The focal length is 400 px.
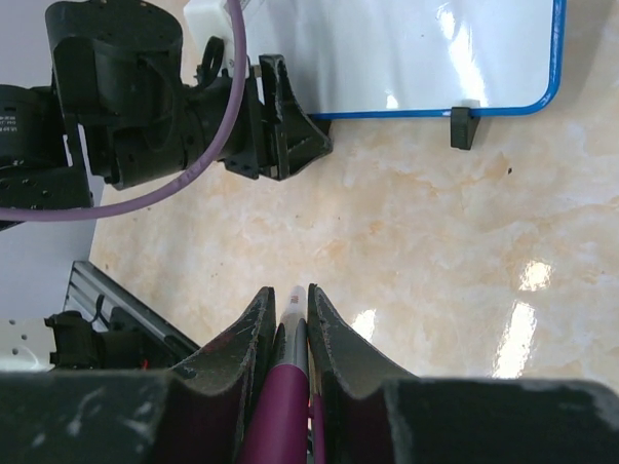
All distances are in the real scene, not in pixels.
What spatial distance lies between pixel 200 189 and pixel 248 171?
0.716ft

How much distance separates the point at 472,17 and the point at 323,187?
19.7 centimetres

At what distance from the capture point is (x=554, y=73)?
9.92 inches

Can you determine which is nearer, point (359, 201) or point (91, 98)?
point (91, 98)

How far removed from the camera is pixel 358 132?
391 millimetres

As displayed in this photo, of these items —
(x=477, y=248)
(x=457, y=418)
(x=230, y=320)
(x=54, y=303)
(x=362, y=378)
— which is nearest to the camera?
(x=457, y=418)

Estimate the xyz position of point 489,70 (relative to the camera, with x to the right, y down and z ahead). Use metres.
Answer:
(0.121, -0.109, 0.274)

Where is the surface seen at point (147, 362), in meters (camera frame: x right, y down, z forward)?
(-0.232, 0.187, 0.564)

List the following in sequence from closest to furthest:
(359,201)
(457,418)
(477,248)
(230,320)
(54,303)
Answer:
(457,418) → (477,248) → (359,201) → (230,320) → (54,303)

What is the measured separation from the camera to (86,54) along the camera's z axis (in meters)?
0.214

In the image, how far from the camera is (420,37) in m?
0.293

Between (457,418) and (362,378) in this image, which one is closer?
(457,418)

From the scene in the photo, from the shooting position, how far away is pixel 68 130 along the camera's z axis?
23.7 cm

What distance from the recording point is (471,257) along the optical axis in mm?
311

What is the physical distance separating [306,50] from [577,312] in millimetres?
298

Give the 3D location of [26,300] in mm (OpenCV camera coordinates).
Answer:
(-537, 129, 744)

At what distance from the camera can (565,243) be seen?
273mm

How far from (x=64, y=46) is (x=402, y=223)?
10.58 inches

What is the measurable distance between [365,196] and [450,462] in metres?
0.355

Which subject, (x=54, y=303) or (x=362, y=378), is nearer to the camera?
(x=362, y=378)

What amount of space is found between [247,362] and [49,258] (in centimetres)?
83.4

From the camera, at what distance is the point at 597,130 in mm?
268

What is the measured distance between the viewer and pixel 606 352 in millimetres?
252
